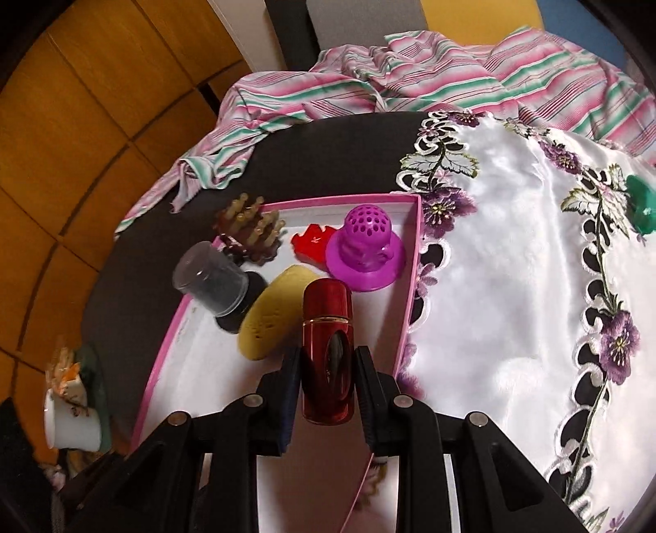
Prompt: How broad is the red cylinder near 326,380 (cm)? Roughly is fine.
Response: Approximately 2 cm.

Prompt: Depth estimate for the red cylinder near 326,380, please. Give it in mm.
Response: Approximately 106 mm.

